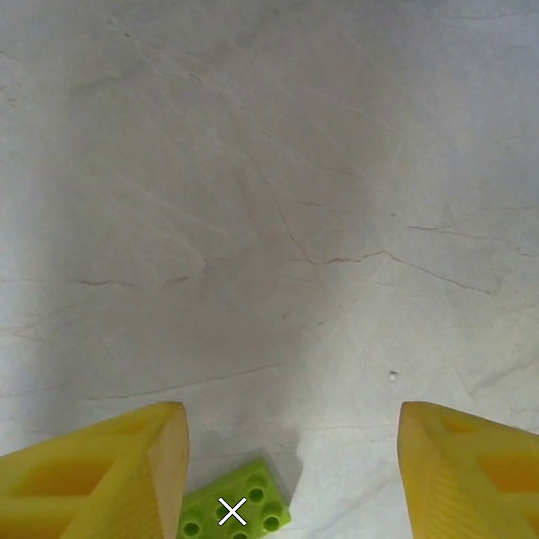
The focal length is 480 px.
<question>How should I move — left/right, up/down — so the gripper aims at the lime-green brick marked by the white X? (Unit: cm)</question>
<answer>2.6 centimeters left and 13.4 centimeters down.</answer>
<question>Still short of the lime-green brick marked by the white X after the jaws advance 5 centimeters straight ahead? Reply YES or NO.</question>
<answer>YES.</answer>
